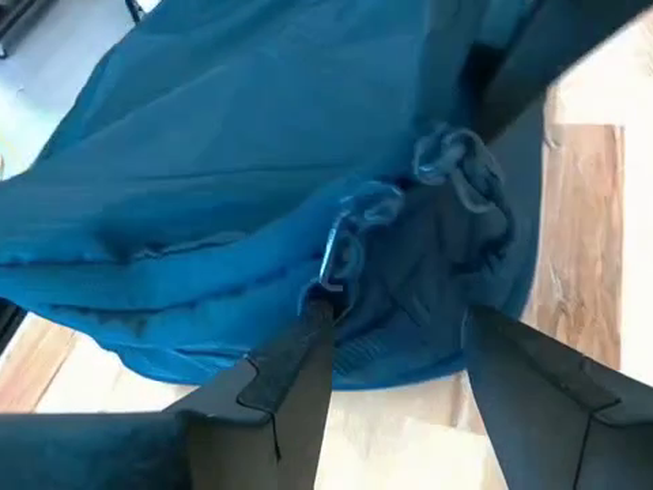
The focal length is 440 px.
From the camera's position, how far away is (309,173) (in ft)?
0.463

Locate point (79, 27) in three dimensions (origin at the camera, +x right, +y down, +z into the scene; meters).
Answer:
(-1.343, -1.187, 2.518)

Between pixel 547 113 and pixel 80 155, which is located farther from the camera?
pixel 547 113

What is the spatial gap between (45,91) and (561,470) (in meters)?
2.705

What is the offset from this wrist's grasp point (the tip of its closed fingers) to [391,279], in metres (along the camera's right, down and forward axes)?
(-0.003, -0.010, 0.006)

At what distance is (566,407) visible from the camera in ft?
0.195

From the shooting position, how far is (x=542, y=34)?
8.5cm

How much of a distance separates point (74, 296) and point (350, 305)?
0.093 m

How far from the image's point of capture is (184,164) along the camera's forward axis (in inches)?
6.24

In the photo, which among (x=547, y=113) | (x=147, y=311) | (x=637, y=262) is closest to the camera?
(x=147, y=311)

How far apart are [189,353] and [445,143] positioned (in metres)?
0.100

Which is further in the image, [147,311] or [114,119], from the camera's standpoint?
[114,119]

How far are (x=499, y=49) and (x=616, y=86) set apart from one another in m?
0.181

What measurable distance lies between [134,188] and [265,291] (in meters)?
0.066

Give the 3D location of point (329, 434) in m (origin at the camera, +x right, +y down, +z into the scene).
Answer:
(0.002, 0.079, 0.184)

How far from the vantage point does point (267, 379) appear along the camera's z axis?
0.067 meters

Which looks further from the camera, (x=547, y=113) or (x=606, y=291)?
(x=547, y=113)

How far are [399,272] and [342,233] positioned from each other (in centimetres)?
2.4

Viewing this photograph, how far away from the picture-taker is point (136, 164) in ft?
0.546

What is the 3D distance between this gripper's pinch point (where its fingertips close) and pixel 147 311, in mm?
82

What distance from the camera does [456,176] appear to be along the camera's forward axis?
9.2 centimetres

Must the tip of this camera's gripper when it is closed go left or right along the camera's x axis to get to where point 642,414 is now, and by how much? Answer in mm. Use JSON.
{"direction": "right", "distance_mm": 21}

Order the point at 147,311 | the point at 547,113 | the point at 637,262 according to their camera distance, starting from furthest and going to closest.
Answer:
the point at 547,113 > the point at 637,262 > the point at 147,311

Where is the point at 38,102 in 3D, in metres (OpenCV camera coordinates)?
(-1.367, -0.679, 2.214)

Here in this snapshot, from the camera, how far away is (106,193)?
155mm

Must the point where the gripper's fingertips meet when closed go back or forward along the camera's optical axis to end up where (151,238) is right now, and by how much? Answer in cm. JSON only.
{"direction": "forward", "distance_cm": 3.8}

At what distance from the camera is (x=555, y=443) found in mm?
63
